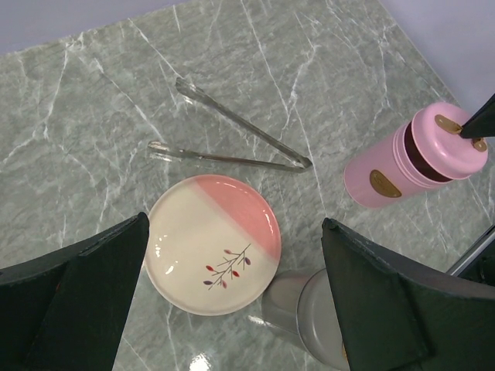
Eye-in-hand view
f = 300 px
The sideways correction needed to align the end effector with the grey lid at (320, 334) is 8.1 cm right.
The sideways correction needed to align the end effector with the cream-and-pink plate at (212, 259) is 4.7 cm left.
The sideways correction needed to align the end effector with the pink lid at (451, 154) is 26.0 cm right.
In the gripper's forward direction, the gap from the tips to the cream-and-pink plate at (212, 259) measures 12.3 cm.
